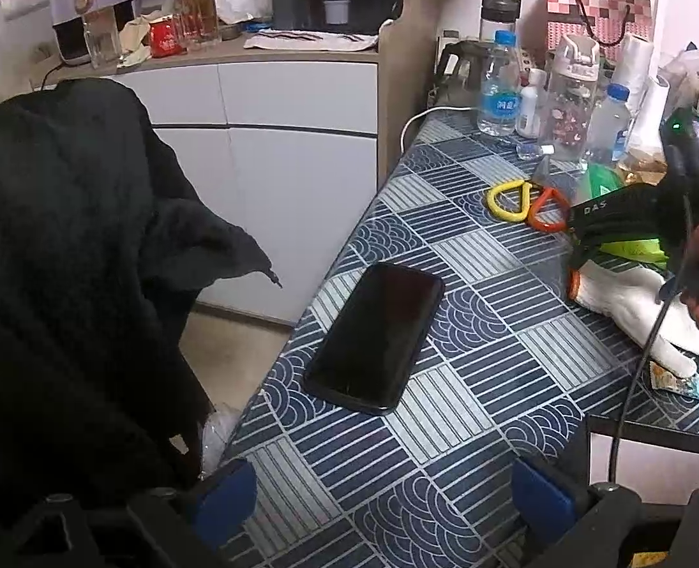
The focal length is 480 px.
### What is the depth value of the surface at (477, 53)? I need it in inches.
27.6

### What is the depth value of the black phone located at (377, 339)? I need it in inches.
15.5

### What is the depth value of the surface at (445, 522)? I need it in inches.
11.2

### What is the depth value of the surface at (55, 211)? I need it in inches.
12.9

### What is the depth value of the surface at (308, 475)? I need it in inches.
12.5

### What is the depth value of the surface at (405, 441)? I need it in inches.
13.1

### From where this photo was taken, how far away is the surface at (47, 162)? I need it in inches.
12.8

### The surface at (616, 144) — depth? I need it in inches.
22.9

